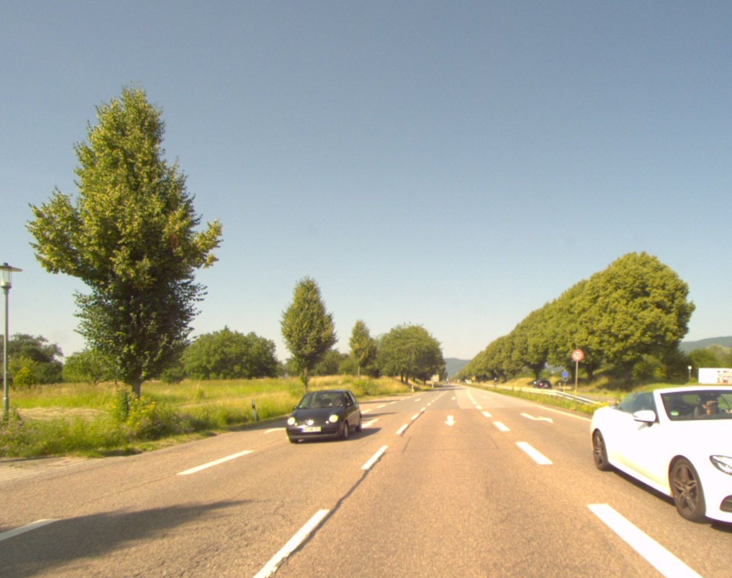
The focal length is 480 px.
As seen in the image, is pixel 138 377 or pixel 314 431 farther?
pixel 138 377

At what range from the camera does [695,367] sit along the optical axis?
57365 millimetres

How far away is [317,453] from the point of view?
11.7m

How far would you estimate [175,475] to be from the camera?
9.84 m

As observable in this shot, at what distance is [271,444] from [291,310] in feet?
80.8

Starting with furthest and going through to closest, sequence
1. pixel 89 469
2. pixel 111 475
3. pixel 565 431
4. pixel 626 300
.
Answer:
pixel 626 300
pixel 565 431
pixel 89 469
pixel 111 475

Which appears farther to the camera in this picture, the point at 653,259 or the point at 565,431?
the point at 653,259

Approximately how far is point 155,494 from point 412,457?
4.90 metres

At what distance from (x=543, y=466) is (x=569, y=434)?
517 centimetres

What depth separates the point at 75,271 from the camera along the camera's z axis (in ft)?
54.0

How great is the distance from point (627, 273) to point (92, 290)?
52.2 metres

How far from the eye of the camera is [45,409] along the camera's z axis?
2552cm

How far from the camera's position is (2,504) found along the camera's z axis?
809 cm

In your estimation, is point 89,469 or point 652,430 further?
point 89,469

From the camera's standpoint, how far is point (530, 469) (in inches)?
313

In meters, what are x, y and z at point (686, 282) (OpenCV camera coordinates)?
(35.88, -1.06, 49.77)

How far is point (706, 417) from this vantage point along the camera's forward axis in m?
5.74

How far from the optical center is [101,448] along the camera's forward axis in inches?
565

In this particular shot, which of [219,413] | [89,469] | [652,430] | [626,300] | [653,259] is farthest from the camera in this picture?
[653,259]

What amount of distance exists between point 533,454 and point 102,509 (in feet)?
25.4

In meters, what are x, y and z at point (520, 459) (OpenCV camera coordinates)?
(3.17, 3.44, 9.04)

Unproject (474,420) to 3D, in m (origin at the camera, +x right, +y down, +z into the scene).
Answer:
(4.41, 5.18, 18.29)

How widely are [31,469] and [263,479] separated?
608 cm
